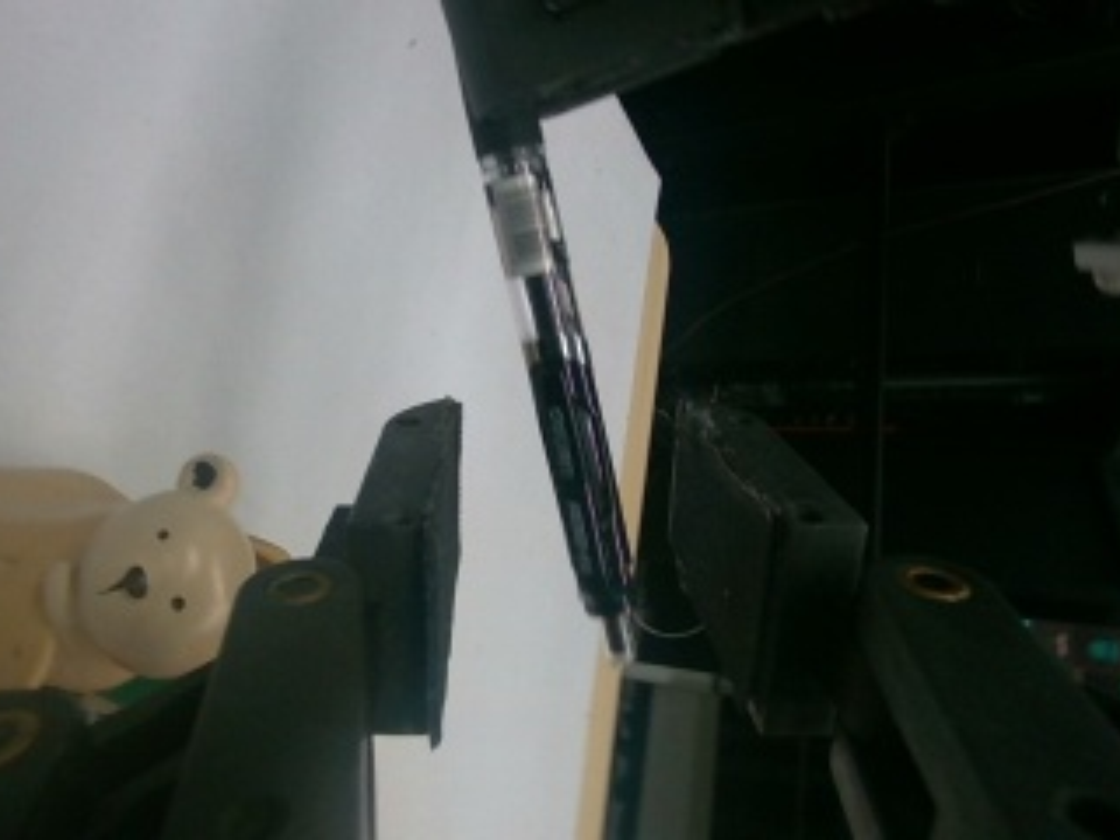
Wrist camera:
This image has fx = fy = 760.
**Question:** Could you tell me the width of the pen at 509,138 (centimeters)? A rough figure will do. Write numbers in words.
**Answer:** one centimetre

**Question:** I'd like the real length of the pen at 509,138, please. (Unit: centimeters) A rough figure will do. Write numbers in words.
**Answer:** ten centimetres

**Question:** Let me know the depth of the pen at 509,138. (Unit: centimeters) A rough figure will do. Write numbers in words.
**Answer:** thirteen centimetres

